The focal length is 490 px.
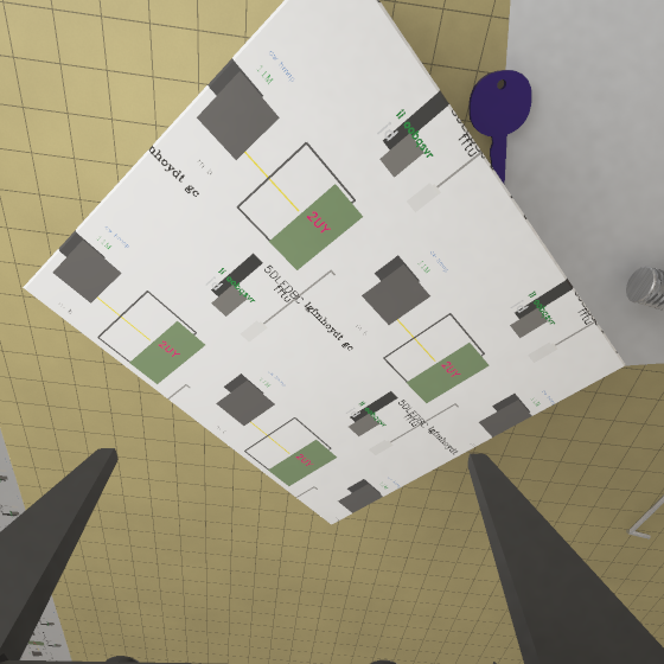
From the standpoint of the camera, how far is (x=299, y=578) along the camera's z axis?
1.372 feet

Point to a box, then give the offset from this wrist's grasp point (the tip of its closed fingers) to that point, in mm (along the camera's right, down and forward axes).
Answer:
(329,268), offset (9, -53, 46)

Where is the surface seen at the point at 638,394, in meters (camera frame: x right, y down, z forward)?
(0.193, 0.039, 0.307)

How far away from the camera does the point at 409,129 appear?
0.143 metres

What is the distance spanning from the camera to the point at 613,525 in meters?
0.373

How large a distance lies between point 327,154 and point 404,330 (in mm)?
68

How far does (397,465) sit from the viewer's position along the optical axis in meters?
0.215

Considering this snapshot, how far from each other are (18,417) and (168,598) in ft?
0.727

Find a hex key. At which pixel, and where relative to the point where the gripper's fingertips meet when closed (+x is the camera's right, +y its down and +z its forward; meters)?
(644, 518), offset (0.243, 0.109, 0.243)

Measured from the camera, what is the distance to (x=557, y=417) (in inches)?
12.55

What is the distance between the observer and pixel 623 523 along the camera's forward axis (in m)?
0.372

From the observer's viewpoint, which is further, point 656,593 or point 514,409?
point 656,593

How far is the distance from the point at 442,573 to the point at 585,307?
31.8cm

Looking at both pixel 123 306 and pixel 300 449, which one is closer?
pixel 123 306

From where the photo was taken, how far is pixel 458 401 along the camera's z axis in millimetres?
196

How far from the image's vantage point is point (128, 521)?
0.384 metres

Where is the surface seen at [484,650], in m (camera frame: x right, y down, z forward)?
(0.148, 0.309, 0.473)

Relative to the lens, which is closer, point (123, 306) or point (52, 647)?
point (123, 306)

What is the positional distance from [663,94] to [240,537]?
1.286ft
